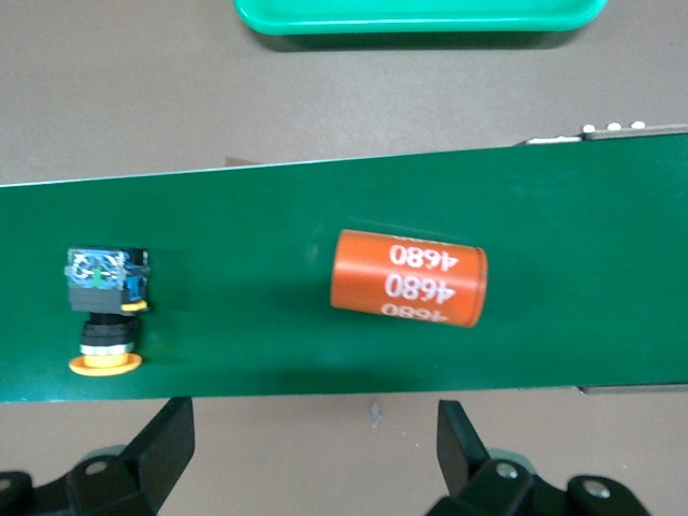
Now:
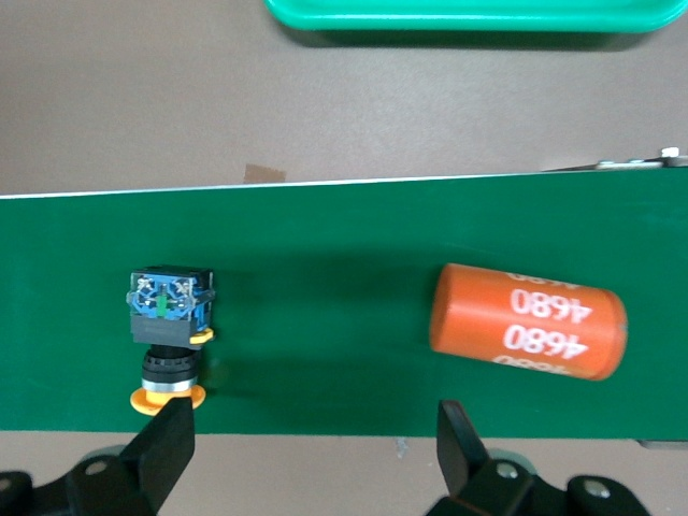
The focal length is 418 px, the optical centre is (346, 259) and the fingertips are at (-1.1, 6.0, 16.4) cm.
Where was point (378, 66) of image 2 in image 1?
[342, 66]
